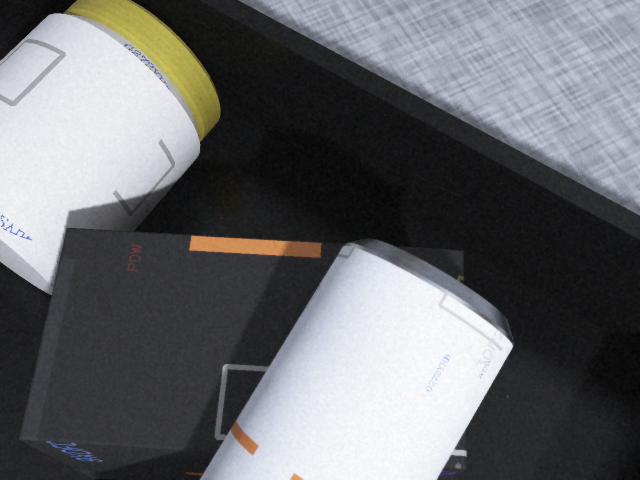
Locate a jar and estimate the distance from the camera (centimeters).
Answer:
(93, 128), 27.3 centimeters

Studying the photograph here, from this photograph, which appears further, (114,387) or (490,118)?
(490,118)

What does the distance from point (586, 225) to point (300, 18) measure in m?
0.193

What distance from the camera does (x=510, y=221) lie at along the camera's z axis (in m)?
0.293

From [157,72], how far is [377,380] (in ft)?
0.525

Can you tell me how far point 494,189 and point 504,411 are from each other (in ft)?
0.291

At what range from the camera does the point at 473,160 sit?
275mm

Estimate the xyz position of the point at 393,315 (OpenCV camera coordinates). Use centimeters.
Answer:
(1.8, 1.8, 18.6)

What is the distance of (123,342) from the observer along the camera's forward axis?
234 mm

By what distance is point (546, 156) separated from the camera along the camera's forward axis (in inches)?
13.99

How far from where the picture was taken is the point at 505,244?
12.16 inches

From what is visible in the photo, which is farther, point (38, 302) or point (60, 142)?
point (38, 302)

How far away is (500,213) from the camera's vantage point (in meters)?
0.293

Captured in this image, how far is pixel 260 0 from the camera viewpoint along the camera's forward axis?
1.298 ft

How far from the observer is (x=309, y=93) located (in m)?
0.306

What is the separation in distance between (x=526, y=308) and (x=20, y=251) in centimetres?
19.8

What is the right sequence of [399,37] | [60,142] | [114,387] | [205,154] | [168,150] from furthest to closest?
[399,37] → [205,154] → [168,150] → [60,142] → [114,387]

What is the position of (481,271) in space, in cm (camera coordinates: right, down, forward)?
(6.9, 1.3, 32.8)
